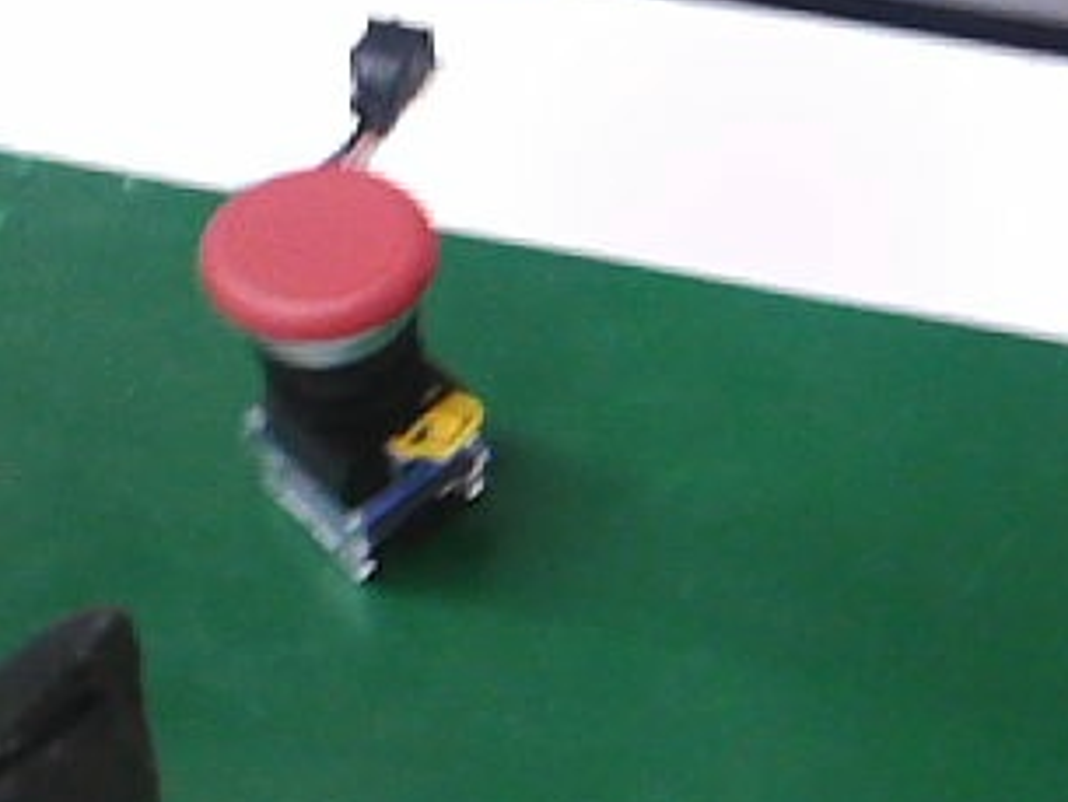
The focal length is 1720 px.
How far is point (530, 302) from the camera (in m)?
0.366
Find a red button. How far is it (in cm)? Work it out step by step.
Location: (320, 253)
Edges: (208, 292), (424, 220)
Apparent span = sqrt((424 - 208)^2 + (292 - 220)^2) = 228 px
Physical span: about 3.5 cm
Depth = focal length * physical span / apparent span = 1720 * 3.5 / 228 = 26.4 cm
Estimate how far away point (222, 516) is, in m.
0.328
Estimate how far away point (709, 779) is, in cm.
29.6
